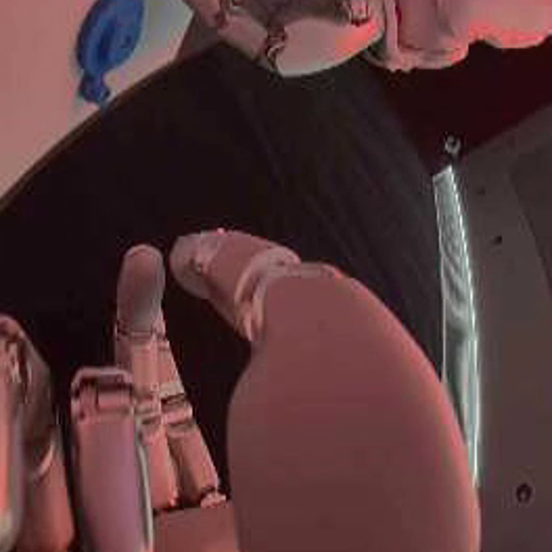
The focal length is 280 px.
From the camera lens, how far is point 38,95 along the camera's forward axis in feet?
0.44

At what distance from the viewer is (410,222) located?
176.2 centimetres

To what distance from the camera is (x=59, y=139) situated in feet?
0.61

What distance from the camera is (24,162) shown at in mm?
154

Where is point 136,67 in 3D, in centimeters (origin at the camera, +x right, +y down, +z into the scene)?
(-13.1, -17.7, 24.3)

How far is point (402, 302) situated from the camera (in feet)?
4.57

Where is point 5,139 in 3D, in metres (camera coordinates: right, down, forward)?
(-0.165, -0.081, 0.121)

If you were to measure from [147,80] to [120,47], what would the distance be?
137 millimetres

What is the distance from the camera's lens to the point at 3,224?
0.516 feet

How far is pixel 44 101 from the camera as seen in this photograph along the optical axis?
143mm

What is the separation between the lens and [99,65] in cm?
16.4

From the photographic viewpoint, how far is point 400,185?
175.5 centimetres

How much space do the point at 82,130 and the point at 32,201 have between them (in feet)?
0.24

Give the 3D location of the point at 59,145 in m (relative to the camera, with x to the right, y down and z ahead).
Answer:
(-0.180, -0.100, 0.192)
